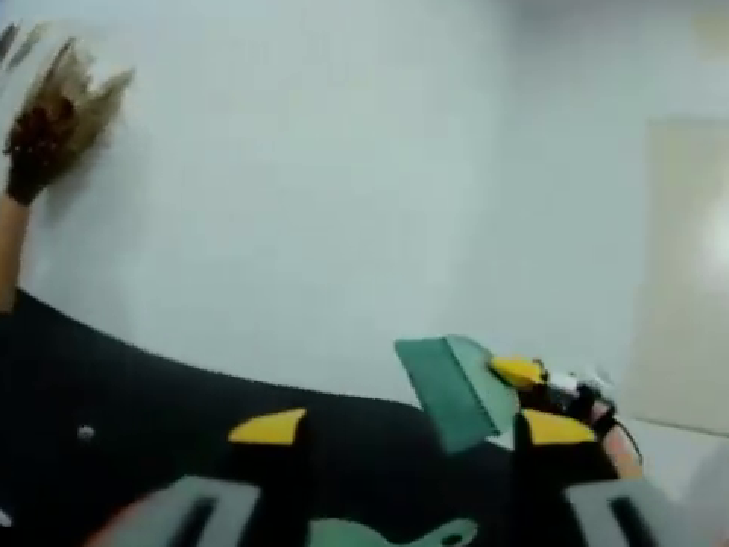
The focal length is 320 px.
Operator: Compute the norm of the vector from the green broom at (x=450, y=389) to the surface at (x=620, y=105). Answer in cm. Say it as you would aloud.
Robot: eighty-nine centimetres
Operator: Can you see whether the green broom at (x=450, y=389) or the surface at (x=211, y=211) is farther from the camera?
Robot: the surface at (x=211, y=211)
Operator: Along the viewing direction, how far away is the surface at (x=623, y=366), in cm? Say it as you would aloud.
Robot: forty-six centimetres
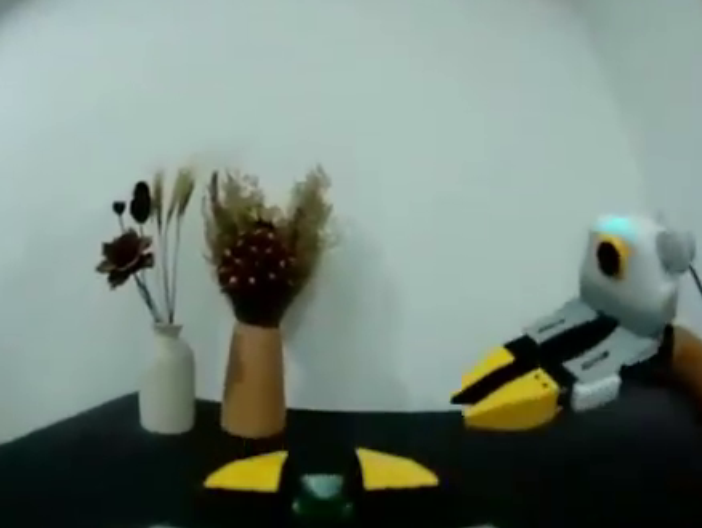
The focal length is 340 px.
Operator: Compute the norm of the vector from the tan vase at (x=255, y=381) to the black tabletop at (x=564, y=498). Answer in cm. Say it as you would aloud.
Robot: thirty-six centimetres
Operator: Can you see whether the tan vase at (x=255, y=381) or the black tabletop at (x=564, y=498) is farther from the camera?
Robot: the tan vase
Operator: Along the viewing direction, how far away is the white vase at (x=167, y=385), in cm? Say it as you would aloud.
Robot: thirty-three centimetres
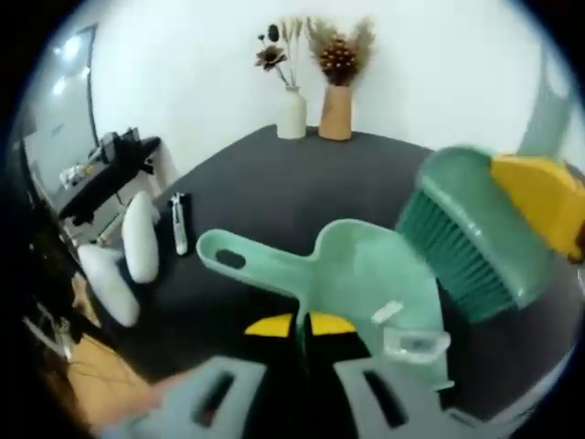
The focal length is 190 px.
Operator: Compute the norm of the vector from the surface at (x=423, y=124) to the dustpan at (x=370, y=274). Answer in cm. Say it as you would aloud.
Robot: fifty-seven centimetres
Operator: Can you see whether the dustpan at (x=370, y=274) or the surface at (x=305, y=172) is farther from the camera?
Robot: the surface at (x=305, y=172)
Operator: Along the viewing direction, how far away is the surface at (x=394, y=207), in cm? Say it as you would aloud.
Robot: twenty-three centimetres
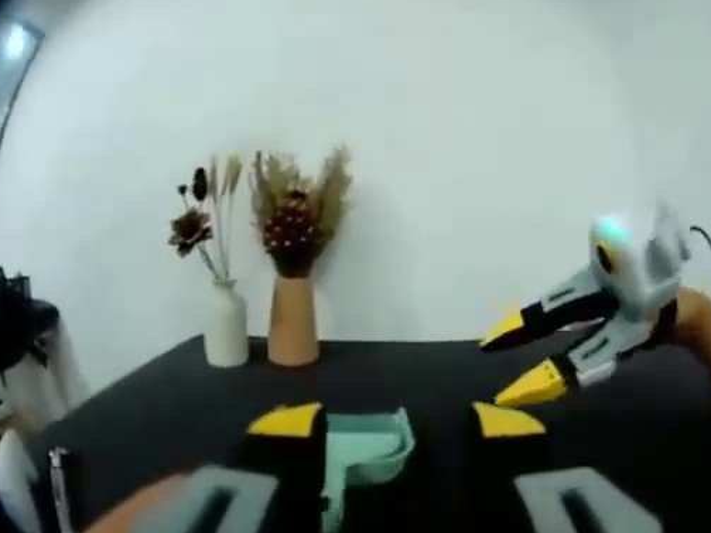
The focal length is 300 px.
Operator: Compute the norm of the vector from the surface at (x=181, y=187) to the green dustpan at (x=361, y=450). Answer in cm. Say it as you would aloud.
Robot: forty-one centimetres
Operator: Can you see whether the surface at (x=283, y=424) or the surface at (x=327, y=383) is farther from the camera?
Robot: the surface at (x=327, y=383)
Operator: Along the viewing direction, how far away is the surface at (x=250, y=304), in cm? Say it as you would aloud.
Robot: sixty centimetres
